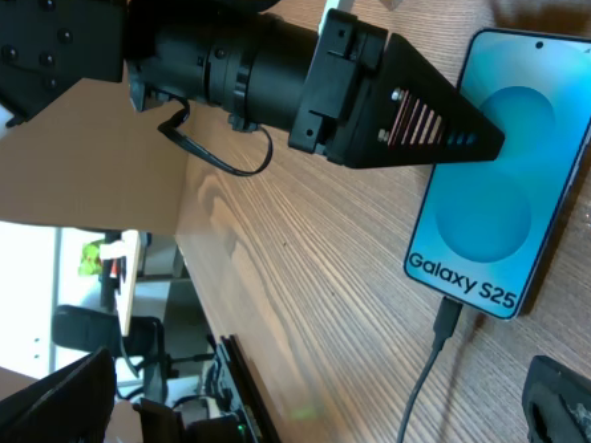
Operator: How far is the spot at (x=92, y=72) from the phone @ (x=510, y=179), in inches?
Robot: 8.2 in
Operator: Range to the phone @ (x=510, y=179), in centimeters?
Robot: 21.4 cm
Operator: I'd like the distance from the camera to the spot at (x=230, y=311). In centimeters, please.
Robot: 62.5 cm
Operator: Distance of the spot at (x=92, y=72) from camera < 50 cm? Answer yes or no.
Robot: yes
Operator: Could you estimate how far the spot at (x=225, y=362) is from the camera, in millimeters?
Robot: 556 mm
